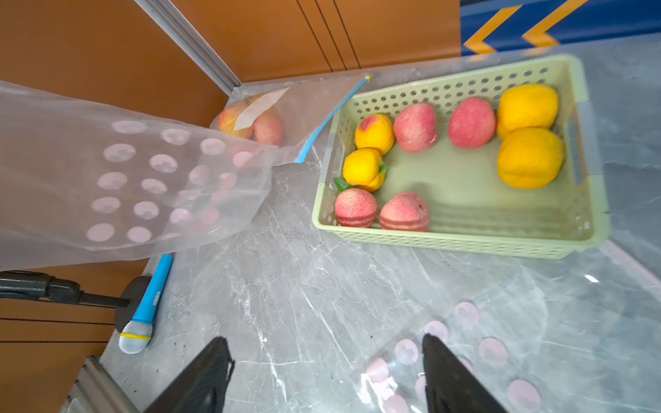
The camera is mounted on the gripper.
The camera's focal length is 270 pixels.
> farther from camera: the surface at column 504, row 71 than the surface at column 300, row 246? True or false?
false
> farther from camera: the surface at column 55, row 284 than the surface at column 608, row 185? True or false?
true
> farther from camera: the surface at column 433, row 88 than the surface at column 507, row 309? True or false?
true
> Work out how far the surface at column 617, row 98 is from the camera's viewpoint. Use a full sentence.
From the lens, the surface at column 617, row 98 is about 337 mm away.
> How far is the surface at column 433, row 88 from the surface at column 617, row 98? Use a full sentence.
The segment joining the surface at column 433, row 88 and the surface at column 617, row 98 has a length of 220 mm.
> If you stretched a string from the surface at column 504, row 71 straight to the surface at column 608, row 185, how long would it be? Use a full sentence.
The surface at column 504, row 71 and the surface at column 608, row 185 are 169 mm apart.
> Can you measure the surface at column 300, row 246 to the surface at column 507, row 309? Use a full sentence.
The straight-line distance between the surface at column 300, row 246 and the surface at column 507, row 309 is 295 mm.
